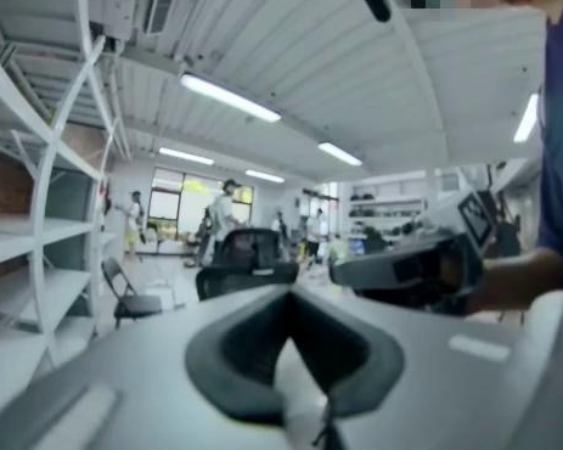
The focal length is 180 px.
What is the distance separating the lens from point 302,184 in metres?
4.441

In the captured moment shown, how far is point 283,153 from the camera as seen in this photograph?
3964mm

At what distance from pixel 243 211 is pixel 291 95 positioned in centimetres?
304.4

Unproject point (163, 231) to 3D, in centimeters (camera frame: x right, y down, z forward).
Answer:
(-316.2, 25.7, 448.7)

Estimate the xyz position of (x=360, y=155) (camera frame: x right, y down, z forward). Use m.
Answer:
(1.582, -1.362, 3.270)

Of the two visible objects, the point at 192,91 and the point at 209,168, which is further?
the point at 209,168

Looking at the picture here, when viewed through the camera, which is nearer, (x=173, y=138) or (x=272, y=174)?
(x=173, y=138)

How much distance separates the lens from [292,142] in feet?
11.083

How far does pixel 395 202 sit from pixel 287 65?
11.218 ft

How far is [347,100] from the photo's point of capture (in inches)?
78.39

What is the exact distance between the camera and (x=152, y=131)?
109.29 inches

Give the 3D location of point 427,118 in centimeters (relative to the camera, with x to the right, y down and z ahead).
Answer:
(222.2, -153.0, 200.4)

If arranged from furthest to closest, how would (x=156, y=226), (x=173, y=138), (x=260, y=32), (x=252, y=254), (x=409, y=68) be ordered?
(x=156, y=226) > (x=173, y=138) > (x=409, y=68) > (x=260, y=32) > (x=252, y=254)

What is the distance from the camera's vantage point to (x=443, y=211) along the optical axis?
0.486 feet

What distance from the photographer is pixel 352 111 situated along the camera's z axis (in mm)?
2204

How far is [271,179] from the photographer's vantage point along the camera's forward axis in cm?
461.8

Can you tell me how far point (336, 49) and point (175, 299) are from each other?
354.6 centimetres

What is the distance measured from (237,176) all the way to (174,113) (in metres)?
2.419

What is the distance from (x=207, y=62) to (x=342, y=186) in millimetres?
3694

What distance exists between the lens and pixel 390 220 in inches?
143.86

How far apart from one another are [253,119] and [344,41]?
72.69 inches

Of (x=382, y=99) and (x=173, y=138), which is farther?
(x=173, y=138)

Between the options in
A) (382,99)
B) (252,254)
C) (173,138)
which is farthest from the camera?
(173,138)
